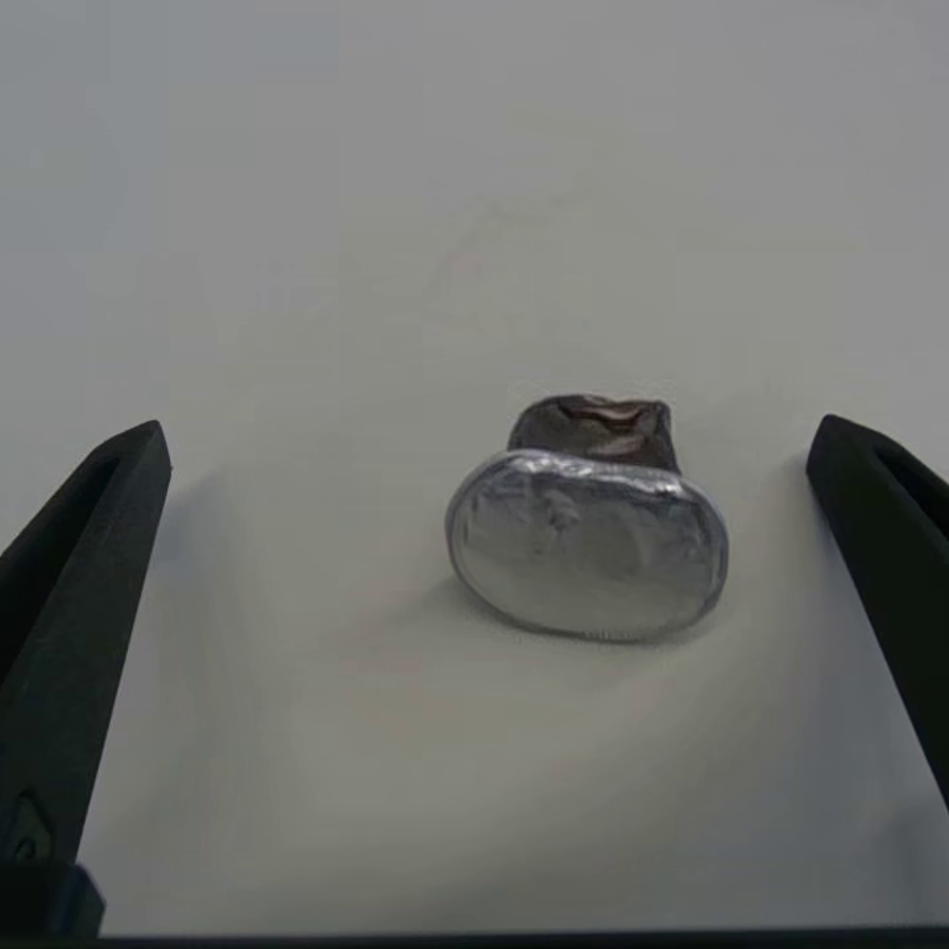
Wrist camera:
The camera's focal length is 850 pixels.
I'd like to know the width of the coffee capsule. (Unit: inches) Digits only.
1.3
